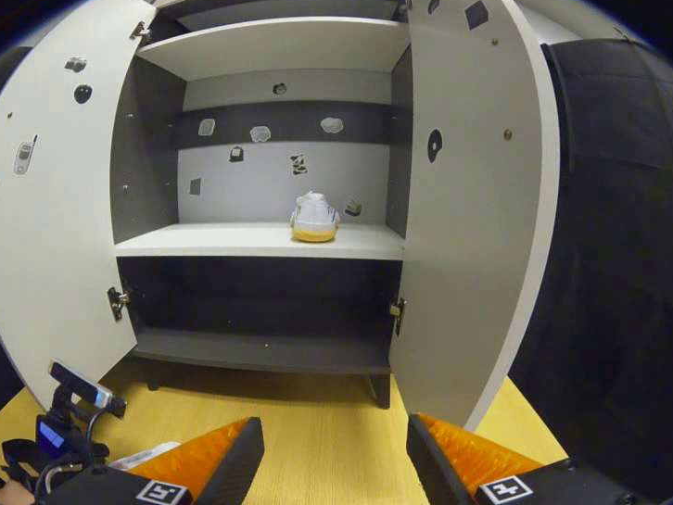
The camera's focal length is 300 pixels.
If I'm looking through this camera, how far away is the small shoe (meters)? 0.386 m, roughly.
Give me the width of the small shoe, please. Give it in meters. The small shoe: about 0.066 m.
